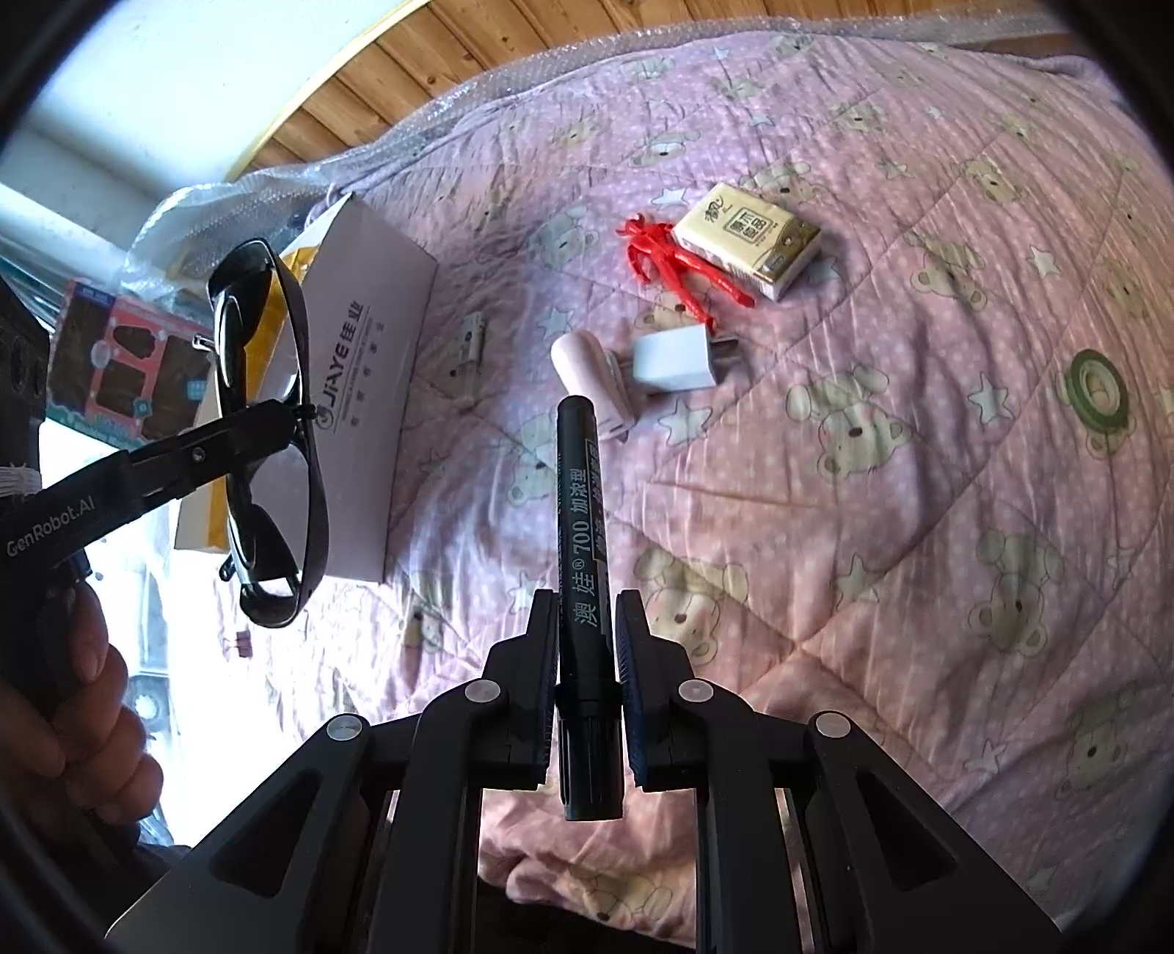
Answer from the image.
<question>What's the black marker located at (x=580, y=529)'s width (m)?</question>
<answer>0.013</answer>
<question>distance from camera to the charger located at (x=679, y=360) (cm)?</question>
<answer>22.6</answer>
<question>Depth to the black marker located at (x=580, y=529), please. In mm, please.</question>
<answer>125</answer>
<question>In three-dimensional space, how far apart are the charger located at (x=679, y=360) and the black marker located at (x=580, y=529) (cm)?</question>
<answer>13.8</answer>
